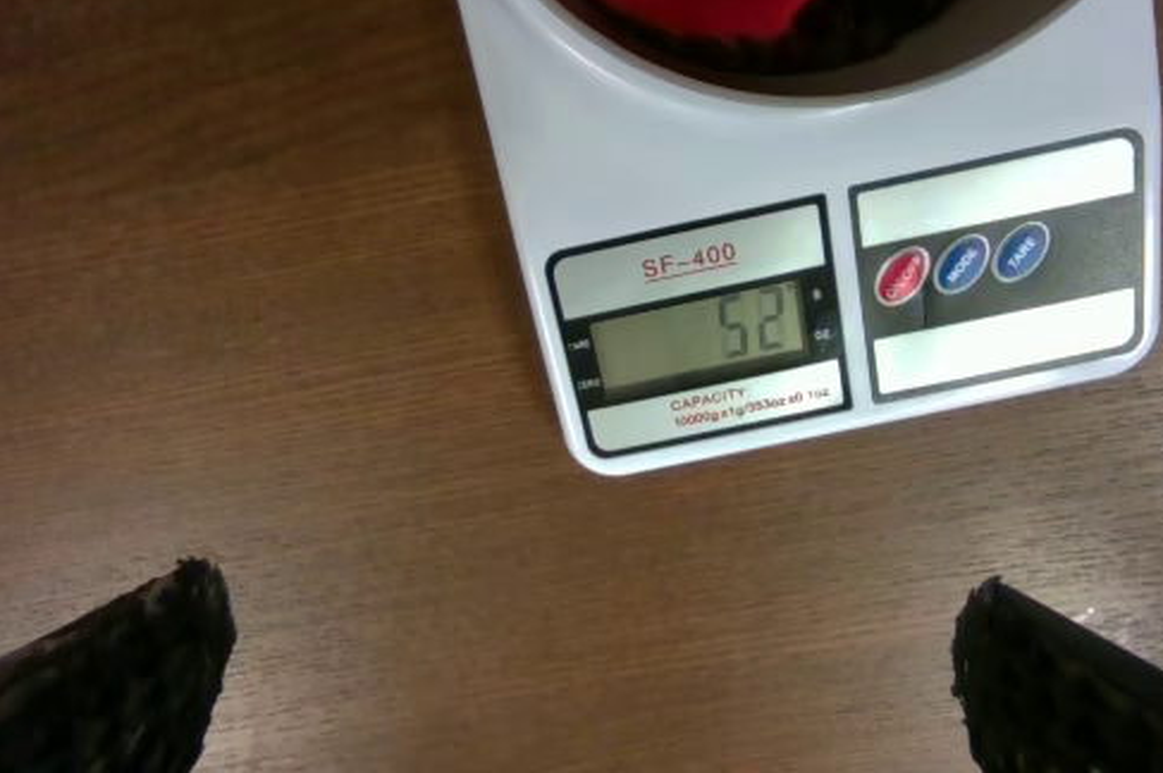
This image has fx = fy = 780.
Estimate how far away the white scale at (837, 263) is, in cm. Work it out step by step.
Real size ≈ 15.5 cm
Edges: (505, 194), (1159, 194)
Apparent size = 1159 − 505 = 654 px
Depth = focal length × real size / apparent size = 780 × 15.5 / 654 = 18.5 cm
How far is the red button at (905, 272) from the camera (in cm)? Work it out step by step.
Real size ≈ 1.6 cm
Edges: (878, 300), (926, 253)
Apparent size = √((926 − 878)² + (300 − 253)²) = 67 px
Depth = focal length × real size / apparent size = 780 × 1.6 / 67 = 18.6 cm
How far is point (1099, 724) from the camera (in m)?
0.073
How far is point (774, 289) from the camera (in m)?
0.190
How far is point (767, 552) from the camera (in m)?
0.223
